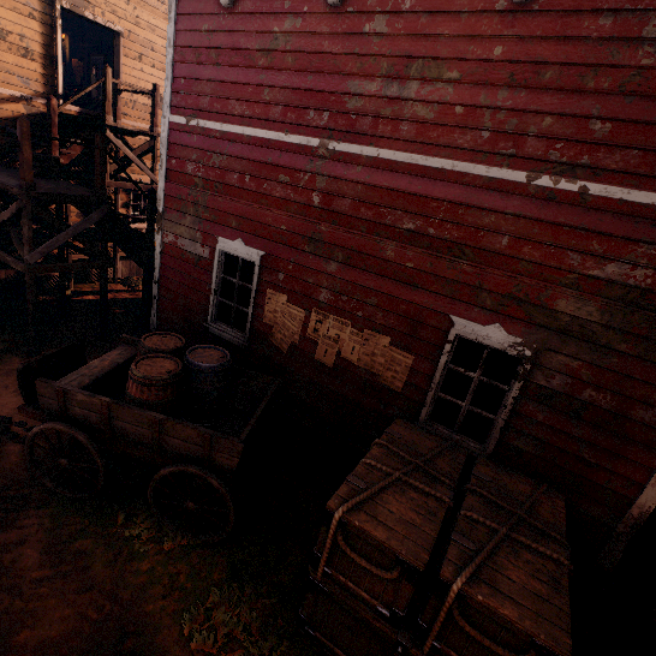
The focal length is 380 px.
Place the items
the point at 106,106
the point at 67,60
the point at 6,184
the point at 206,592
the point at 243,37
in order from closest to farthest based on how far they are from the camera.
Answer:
the point at 206,592
the point at 243,37
the point at 6,184
the point at 106,106
the point at 67,60

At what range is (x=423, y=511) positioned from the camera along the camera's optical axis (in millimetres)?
3861

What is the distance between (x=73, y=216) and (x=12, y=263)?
4546 mm

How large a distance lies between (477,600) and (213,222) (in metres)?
5.99

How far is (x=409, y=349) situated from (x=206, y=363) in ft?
8.94

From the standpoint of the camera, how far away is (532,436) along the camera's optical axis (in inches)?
185

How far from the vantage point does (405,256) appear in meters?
4.94

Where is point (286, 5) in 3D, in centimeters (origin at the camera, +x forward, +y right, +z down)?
(496, -55, -423)

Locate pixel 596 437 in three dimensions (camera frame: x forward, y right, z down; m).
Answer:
(4.38, 2.94, 1.20)

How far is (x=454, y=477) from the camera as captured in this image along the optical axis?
4449 millimetres

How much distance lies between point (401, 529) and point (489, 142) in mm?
4061

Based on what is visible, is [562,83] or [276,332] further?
[276,332]

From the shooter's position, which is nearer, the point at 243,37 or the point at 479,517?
the point at 479,517

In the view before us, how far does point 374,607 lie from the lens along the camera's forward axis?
3.68 metres

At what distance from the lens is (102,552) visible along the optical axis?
450 centimetres

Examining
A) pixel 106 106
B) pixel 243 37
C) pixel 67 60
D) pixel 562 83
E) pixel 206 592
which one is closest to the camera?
pixel 562 83

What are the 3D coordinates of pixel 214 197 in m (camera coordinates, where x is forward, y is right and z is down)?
(6.23, -1.88, -2.16)

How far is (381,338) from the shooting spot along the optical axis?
533 centimetres

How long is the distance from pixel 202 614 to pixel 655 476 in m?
5.00

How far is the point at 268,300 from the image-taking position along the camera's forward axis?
6148mm

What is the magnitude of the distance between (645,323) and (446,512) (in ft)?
8.99

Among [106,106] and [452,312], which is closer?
[452,312]

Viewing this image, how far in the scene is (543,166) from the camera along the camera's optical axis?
160 inches
